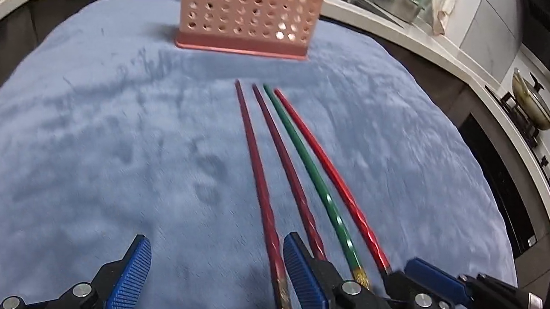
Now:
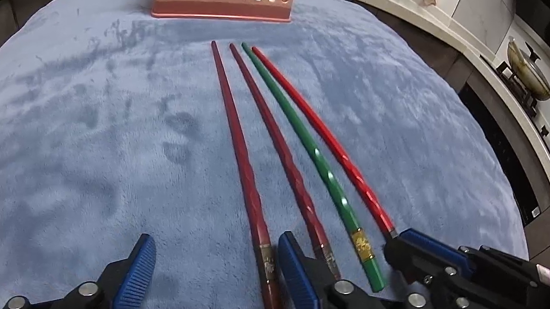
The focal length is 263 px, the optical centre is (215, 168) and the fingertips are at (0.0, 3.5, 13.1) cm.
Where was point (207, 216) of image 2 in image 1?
[234, 253]
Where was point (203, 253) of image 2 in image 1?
[229, 285]
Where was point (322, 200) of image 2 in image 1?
[330, 241]
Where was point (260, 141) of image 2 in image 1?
[279, 186]
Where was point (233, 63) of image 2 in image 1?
[256, 106]
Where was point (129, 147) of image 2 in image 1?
[163, 185]
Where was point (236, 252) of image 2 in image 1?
[257, 285]
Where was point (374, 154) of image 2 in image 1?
[377, 198]
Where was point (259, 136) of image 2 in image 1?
[279, 181]
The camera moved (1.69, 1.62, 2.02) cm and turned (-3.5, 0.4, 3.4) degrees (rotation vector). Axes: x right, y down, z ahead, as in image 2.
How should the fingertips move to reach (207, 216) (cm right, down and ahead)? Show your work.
Same point in image 1: (234, 253)
Lens distortion: small
Corrected for the turn = (234, 253) rotated by (3.5, -0.4, -3.4) degrees = (236, 234)
Parallax in x = 236 − 207 = 29 px
Pixels from centre = 236 − 215 = 21 px
Depth = (focal length × move right − pixels from centre × move ahead) / parallax = (263 × 1.69 − 21 × 2.02) / 29 = (444.47 − 42.42) / 29 = 402.05 / 29 = 13.9 cm
Right of the camera = (x − centre x) × depth / focal length = (207 − 215) × 13.9 / 263 = -0.4 cm
Down from the camera = (y − centre y) × depth / focal length = (216 − 168) × 13.9 / 263 = 2.5 cm
Offset = (right, down, depth) − fingertips = (-0.4, 2.5, 13.9) − (0.0, 3.5, 13.1) = (-0.4, -1.0, 0.8) cm
Between the fingers? maybe
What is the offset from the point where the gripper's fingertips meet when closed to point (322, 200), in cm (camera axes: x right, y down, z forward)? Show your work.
Same point in image 1: (330, 241)
Lens distortion: too large to triangulate
Depth by eye ≈ 14.7 cm
Right of the camera ≈ 6.4 cm
Down from the camera ≈ 1.9 cm
Offset = (right, down, depth) − fingertips = (6.4, 1.9, 14.7) − (0.0, 3.5, 13.1) = (6.4, -1.6, 1.6) cm
Between the fingers? no
